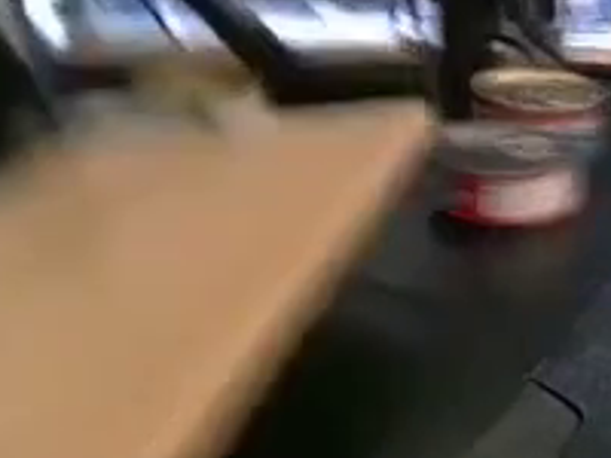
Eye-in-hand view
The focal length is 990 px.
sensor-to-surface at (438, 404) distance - 403 mm
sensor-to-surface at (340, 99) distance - 767 mm
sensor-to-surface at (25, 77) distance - 809 mm
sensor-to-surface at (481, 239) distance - 534 mm
